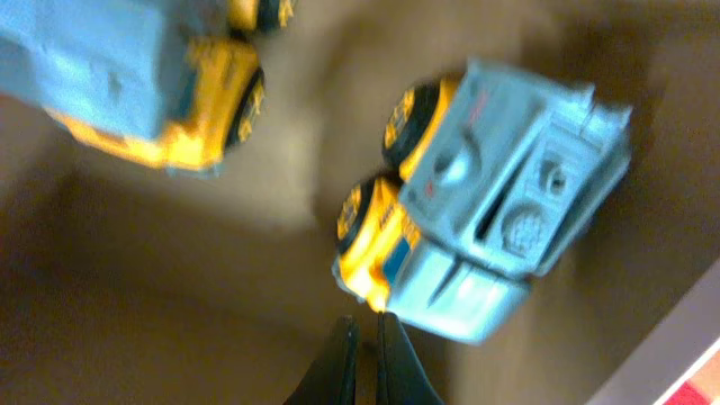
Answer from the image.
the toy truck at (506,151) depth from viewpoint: 3.6 in
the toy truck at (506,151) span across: 2.8 in
